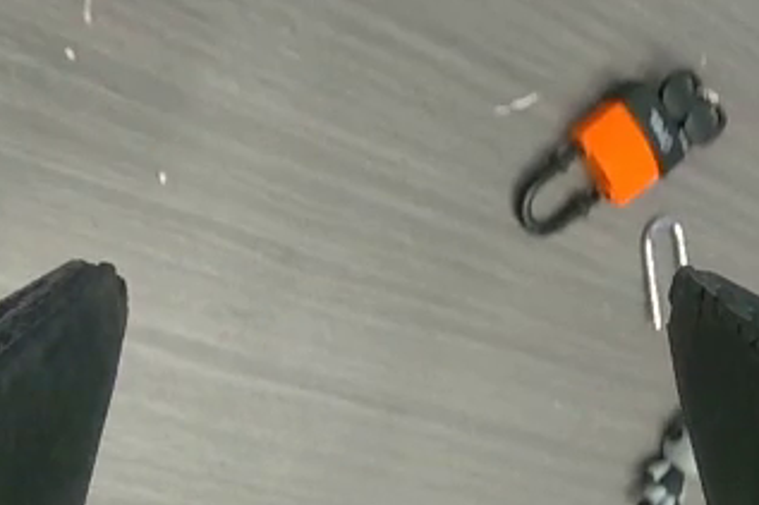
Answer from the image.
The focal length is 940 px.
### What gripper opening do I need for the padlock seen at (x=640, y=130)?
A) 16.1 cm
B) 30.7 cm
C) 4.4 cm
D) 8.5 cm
C

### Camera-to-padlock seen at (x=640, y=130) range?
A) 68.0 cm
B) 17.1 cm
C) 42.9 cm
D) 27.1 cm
C

